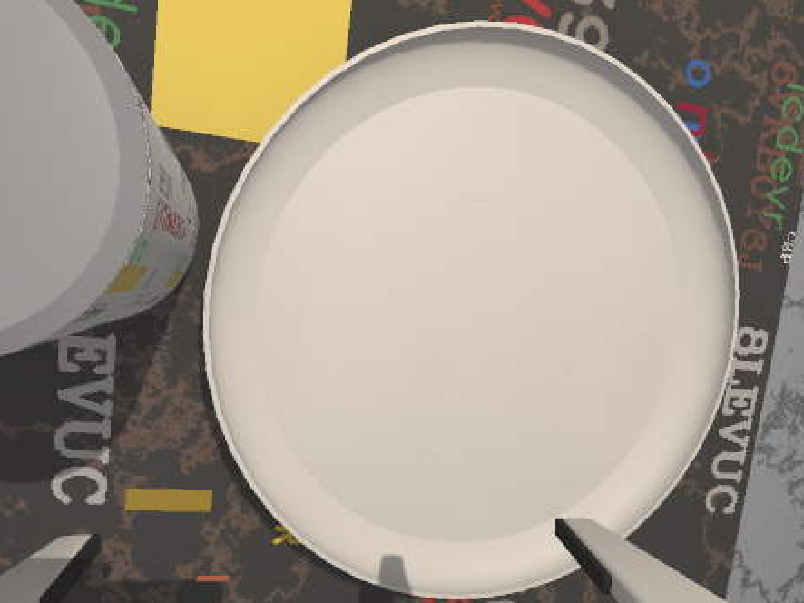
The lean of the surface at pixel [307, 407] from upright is 90 degrees.
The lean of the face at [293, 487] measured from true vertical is 63 degrees.
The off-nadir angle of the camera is 17 degrees.
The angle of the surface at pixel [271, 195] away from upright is 65 degrees.
